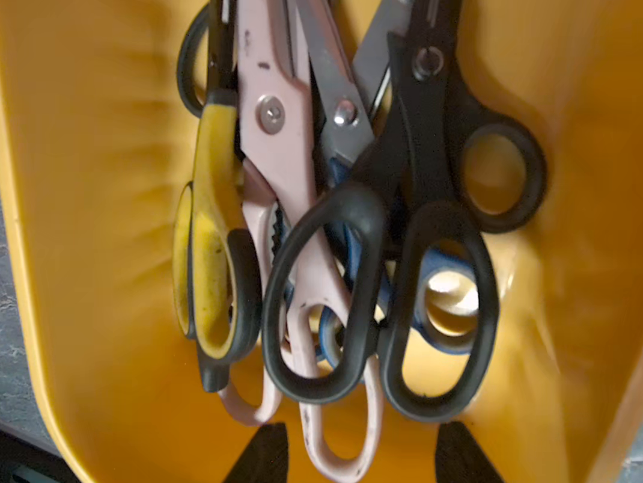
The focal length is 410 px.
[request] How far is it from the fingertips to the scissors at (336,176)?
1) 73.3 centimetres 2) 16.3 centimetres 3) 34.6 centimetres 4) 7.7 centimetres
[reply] 4
